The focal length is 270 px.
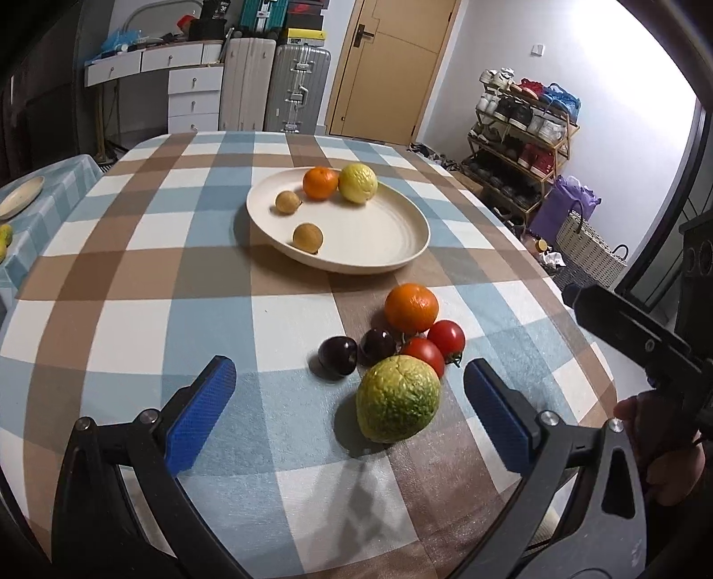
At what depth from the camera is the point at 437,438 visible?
0.153 metres

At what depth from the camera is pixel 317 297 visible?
22.2 centimetres

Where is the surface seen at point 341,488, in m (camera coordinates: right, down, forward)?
(-0.004, 0.117, 0.120)

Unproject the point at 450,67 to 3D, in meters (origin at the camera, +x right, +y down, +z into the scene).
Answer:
(0.957, -2.003, 1.893)

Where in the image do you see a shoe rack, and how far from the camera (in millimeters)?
(521, 132), 1251 millimeters

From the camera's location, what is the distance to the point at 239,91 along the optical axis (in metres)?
1.288

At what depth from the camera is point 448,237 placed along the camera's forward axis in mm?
350

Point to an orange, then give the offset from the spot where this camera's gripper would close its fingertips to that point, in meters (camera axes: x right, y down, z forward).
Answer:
[411, 308], offset (0.045, -0.013, 0.063)

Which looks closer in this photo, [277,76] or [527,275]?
[527,275]

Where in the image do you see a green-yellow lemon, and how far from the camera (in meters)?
[398,404], 0.127 meters

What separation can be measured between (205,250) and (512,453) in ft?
0.856

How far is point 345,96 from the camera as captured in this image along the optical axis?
6.470ft

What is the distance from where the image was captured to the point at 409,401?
0.128 meters

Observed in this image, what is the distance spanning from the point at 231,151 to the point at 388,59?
2.229 m

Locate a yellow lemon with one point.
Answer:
[357,183]

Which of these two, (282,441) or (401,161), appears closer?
(282,441)

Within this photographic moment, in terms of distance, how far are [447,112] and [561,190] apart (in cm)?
150.7

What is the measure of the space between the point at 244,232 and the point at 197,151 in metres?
0.275

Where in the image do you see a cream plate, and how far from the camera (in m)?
(378, 237), 0.300 m

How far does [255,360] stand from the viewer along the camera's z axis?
168 millimetres

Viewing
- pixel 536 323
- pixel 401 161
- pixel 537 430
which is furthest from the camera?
pixel 401 161

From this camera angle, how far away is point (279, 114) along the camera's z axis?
148.3cm
